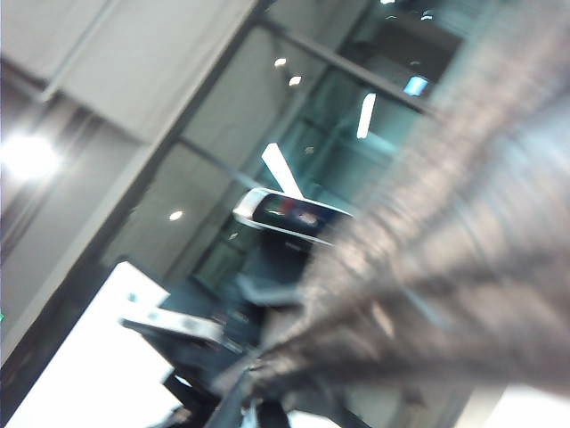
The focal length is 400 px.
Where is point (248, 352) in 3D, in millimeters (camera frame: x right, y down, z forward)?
(-20, 65, 189)

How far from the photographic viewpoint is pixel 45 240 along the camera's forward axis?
281.7cm

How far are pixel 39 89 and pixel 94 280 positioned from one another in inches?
58.87

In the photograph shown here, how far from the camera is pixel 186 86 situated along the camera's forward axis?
2.78 meters

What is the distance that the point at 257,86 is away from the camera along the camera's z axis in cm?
332.8

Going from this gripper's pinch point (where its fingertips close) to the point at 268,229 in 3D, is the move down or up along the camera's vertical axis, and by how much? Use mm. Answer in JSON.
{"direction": "up", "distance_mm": 27}

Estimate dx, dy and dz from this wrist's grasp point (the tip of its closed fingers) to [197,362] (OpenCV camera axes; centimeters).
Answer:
(-3.7, 3.7, 10.6)

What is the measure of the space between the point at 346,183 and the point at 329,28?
1.33 m

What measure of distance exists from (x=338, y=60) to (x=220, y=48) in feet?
2.82

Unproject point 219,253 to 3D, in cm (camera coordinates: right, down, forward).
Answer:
(-59.8, 34.6, 342.4)

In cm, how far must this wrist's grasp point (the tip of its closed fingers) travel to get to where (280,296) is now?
8.6

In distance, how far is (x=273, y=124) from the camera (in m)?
3.48

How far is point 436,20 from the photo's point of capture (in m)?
3.11

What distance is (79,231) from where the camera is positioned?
2.80 metres

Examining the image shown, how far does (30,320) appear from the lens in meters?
2.71

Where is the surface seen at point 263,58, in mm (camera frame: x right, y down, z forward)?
(-215, -1232, 3243)

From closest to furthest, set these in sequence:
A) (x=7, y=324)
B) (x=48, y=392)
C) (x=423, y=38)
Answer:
(x=48, y=392) → (x=7, y=324) → (x=423, y=38)

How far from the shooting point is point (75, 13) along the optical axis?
2019 mm

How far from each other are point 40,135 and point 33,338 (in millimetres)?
1400

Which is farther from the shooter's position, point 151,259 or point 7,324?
point 151,259

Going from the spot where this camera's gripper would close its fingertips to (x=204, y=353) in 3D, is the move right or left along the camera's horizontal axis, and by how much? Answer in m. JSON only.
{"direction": "left", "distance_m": 0.034}

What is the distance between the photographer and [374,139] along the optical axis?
317.1 centimetres

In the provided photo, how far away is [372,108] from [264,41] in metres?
1.01

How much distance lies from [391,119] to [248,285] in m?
3.11

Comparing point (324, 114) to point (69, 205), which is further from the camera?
point (324, 114)

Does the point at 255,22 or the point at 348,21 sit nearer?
the point at 255,22

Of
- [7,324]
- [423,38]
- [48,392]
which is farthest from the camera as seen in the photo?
[423,38]
